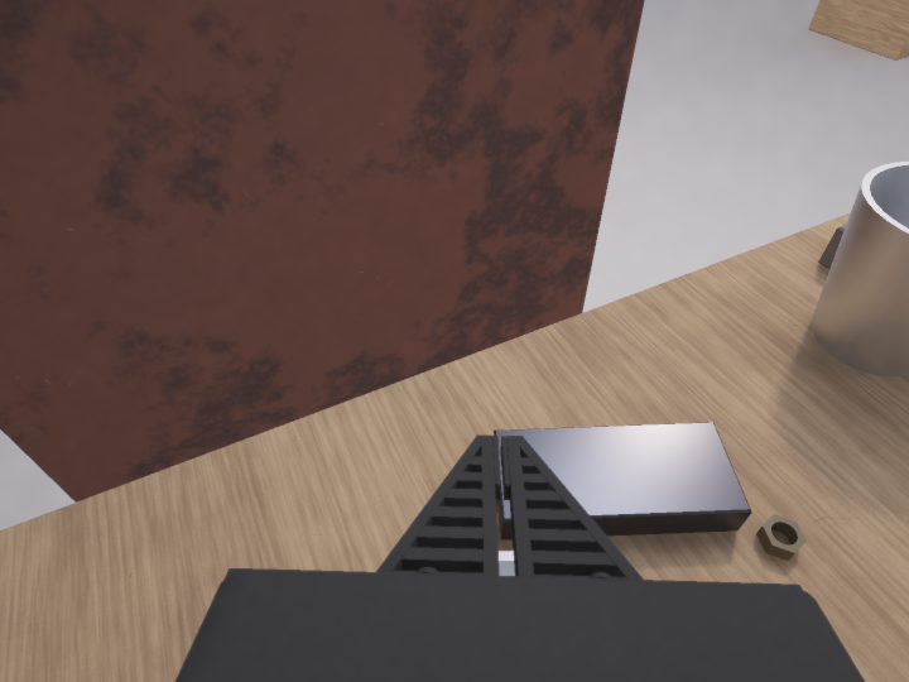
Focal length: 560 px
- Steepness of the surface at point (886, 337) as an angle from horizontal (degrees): 82°
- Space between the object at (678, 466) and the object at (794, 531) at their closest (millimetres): 7 mm
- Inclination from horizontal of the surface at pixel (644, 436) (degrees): 0°
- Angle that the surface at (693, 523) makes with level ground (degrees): 90°
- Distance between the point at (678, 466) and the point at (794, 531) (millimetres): 45 mm
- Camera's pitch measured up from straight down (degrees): 44°
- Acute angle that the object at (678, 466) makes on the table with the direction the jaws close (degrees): 4°
